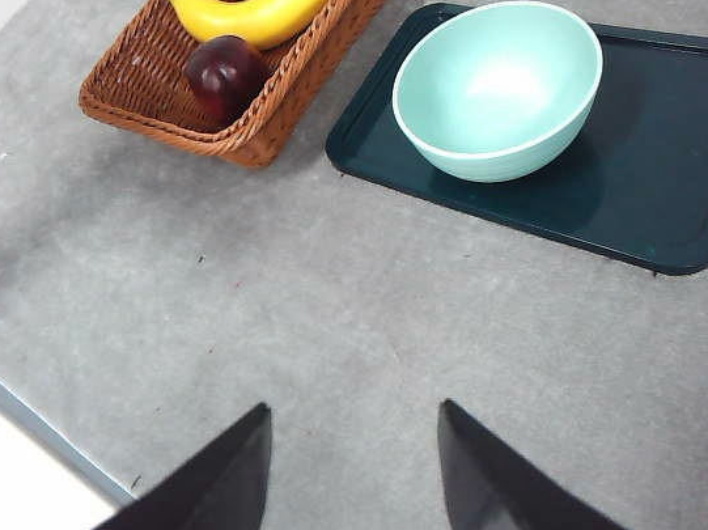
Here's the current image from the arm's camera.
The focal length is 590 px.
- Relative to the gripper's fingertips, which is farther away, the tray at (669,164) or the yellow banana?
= yellow banana
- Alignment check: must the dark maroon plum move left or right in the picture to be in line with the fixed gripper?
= right
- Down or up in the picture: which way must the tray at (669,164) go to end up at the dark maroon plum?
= up
